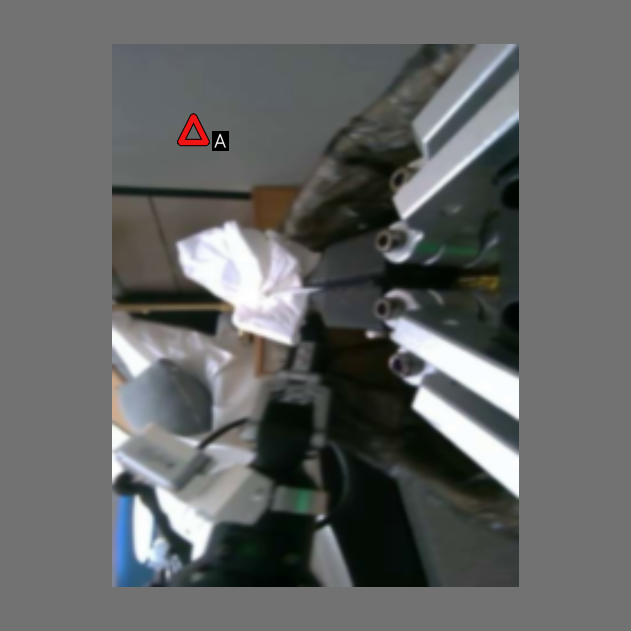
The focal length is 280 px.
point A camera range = 53.8 centimetres.
